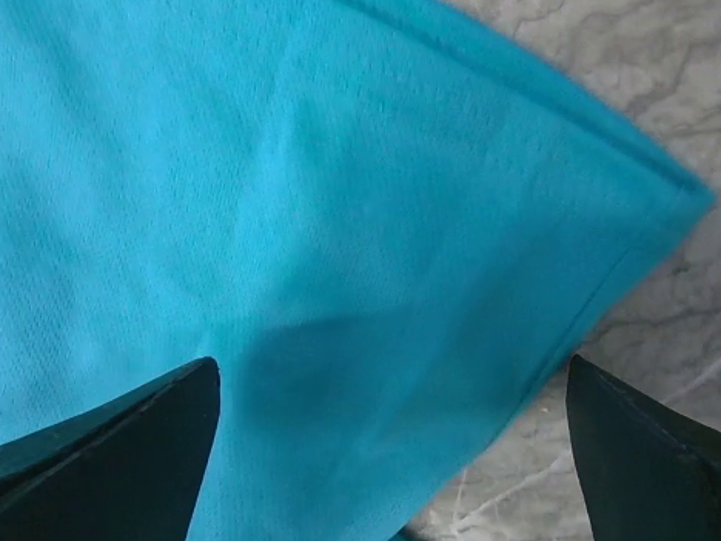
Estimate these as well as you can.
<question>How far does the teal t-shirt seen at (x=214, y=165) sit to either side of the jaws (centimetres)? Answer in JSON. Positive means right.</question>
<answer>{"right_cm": -4.6}</answer>
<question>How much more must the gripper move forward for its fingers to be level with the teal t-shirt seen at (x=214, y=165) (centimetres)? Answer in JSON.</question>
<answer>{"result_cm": 4.6}</answer>
